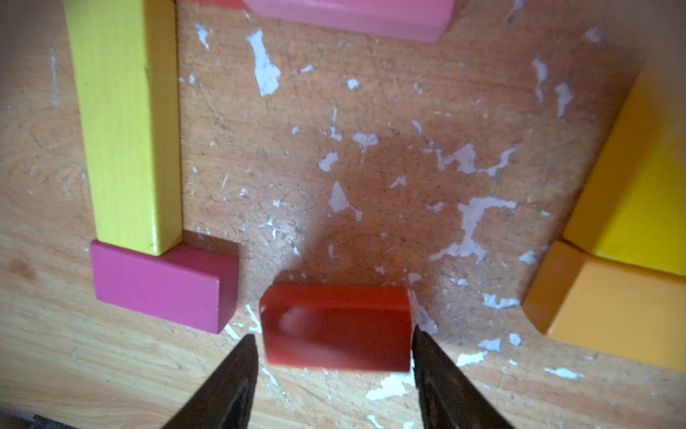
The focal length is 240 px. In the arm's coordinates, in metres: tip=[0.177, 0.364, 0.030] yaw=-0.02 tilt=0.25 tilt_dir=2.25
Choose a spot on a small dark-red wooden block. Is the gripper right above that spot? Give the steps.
Small dark-red wooden block: at (336, 326)
Going straight down, the gripper lands at: (337, 346)
Gap right in the picture ≈ 0.000 m
Gap up in the picture ≈ 0.008 m
Picture right, in the arm's axes = (cos(yaw), sin(yaw)) = (cos(-0.02), sin(-0.02)) = (1.000, -0.020)
Picture up, in the arm's axes = (-sin(yaw), cos(yaw)) = (0.020, 1.000)
Move = gap right × picture right + gap up × picture up = 0.000 × (1.000, -0.020) + 0.008 × (0.020, 1.000) = (0.000, 0.008) m
Target = tip + move = (0.177, 0.364) + (0.000, 0.008) = (0.177, 0.372) m
Distance to move = √(0.000² + 0.008²) = 0.008 m
Lined up (within 0.02 m)? 0.008 < 0.02, so yes
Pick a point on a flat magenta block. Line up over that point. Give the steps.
Flat magenta block: at (159, 286)
Going straight down, the gripper lands at: (337, 346)
Gap right in the picture ≈ -0.076 m
Gap up in the picture ≈ 0.016 m
Picture right, in the arm's axes = (cos(yaw), sin(yaw)) = (cos(-0.02), sin(-0.02)) = (1.000, -0.020)
Picture up, in the arm's axes = (-sin(yaw), cos(yaw)) = (0.020, 1.000)
Move = gap right × picture right + gap up × picture up = -0.076 × (1.000, -0.020) + 0.016 × (0.020, 1.000) = (-0.076, 0.018) m
Target = tip + move = (0.177, 0.364) + (-0.076, 0.018) = (0.101, 0.382) m
Distance to move = √((-0.076)² + 0.018²) = 0.078 m
Lined up before moving (within 0.02 m)? 0.078 ≥ 0.02, so no
